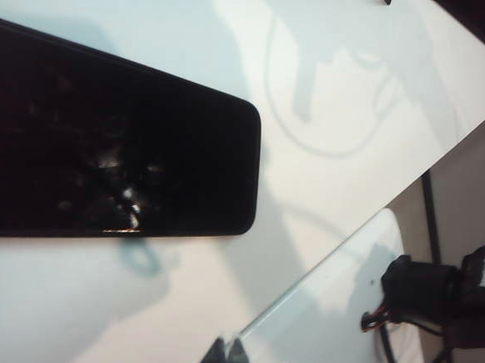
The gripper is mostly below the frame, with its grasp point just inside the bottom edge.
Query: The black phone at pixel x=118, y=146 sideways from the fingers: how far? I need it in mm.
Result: 57 millimetres to the left or so.
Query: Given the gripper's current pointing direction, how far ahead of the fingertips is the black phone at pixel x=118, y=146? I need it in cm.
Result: About 9.3 centimetres.
